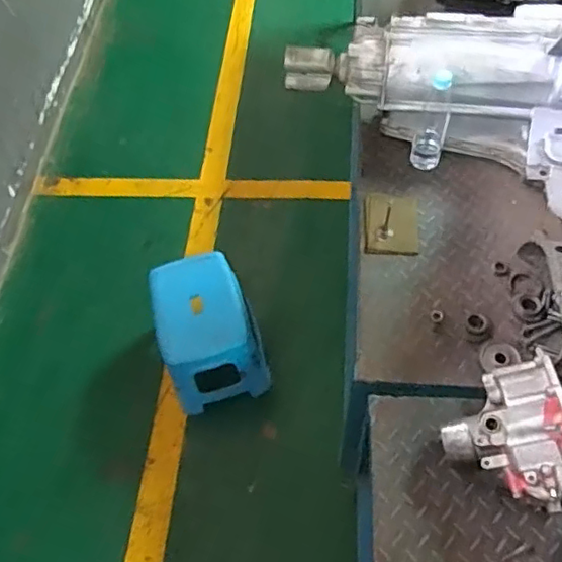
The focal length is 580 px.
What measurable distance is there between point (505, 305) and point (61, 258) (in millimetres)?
1398

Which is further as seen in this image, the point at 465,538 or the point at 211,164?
the point at 211,164

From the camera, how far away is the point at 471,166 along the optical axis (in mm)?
1253

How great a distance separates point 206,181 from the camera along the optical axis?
209.2 centimetres

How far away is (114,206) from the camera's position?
192.9 cm

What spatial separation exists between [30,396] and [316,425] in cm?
85.5

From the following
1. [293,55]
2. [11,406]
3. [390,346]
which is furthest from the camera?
[11,406]

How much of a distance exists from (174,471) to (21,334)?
2.159 feet

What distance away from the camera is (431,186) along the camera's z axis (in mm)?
1227

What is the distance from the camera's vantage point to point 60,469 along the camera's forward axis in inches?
63.93

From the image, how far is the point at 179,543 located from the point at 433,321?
0.94 meters

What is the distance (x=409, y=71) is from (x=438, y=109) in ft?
0.31

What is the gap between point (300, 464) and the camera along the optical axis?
156.2 centimetres

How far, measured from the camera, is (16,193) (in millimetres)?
1945

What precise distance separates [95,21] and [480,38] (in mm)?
1899

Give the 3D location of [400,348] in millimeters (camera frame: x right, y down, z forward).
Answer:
(211, 119, 1023)

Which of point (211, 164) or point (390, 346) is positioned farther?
point (211, 164)

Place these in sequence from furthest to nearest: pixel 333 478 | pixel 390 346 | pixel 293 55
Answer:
pixel 333 478
pixel 293 55
pixel 390 346

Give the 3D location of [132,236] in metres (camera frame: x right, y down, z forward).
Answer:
(-0.491, -0.149, 1.924)

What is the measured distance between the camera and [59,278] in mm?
1870

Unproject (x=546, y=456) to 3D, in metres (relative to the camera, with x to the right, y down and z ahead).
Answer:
(0.360, 0.238, 0.787)

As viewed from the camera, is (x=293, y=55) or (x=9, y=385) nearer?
(x=293, y=55)

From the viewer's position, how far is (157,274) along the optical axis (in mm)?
1551
